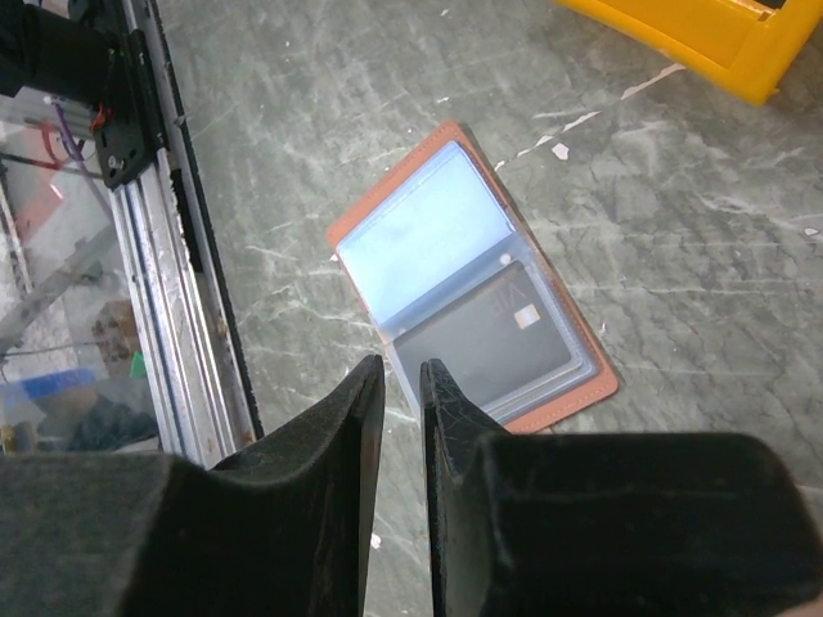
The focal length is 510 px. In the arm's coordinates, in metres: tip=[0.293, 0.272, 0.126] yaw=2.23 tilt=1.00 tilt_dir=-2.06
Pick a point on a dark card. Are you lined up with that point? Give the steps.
Dark card: at (495, 337)
Going straight down, the gripper lands at: (534, 340)
Error right in the image ≈ -0.020 m
Error up in the image ≈ 0.000 m
Image right, in the arm's axes = (cos(yaw), sin(yaw)) = (cos(2.23), sin(2.23)) = (-0.612, 0.790)
Image up, in the arm's axes = (-sin(yaw), cos(yaw)) = (-0.790, -0.612)
Move = error right * image right + error up * image up = -0.020 * (-0.612, 0.790) + 0.000 * (-0.790, -0.612) = (0.012, -0.016) m
New position = tip + move = (0.293, 0.272) + (0.012, -0.016) = (0.305, 0.256) m
Distance to move = sqrt(0.012^2 + (-0.016)^2) = 0.02000 m
Lined up (within 0.02 m)? 0.02000 >= 0.02, so no
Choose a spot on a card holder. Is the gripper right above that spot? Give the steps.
Card holder: at (470, 277)
Going straight down, the gripper lands at: (534, 340)
Error right in the image ≈ -0.035 m
Error up in the image ≈ 0.031 m
Image right, in the arm's axes = (cos(yaw), sin(yaw)) = (cos(2.23), sin(2.23)) = (-0.612, 0.790)
Image up, in the arm's axes = (-sin(yaw), cos(yaw)) = (-0.790, -0.612)
Move = error right * image right + error up * image up = -0.035 * (-0.612, 0.790) + 0.031 * (-0.790, -0.612) = (-0.003, -0.047) m
New position = tip + move = (0.293, 0.272) + (-0.003, -0.047) = (0.290, 0.225) m
Distance to move = sqrt((-0.003)^2 + (-0.047)^2) = 0.047 m
Lined up (within 0.02 m)? 0.047 >= 0.02, so no
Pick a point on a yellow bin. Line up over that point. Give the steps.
Yellow bin: at (682, 39)
Going straight down, the gripper lands at: (534, 340)
Error right in the image ≈ 0.064 m
Error up in the image ≈ 0.112 m
Image right, in the arm's axes = (cos(yaw), sin(yaw)) = (cos(2.23), sin(2.23)) = (-0.612, 0.790)
Image up, in the arm's axes = (-sin(yaw), cos(yaw)) = (-0.790, -0.612)
Move = error right * image right + error up * image up = 0.064 * (-0.612, 0.790) + 0.112 * (-0.790, -0.612) = (-0.128, -0.018) m
New position = tip + move = (0.293, 0.272) + (-0.128, -0.018) = (0.165, 0.254) m
Distance to move = sqrt((-0.128)^2 + (-0.018)^2) = 0.129 m
Lined up already (within 0.02 m)? 0.129 >= 0.02, so no
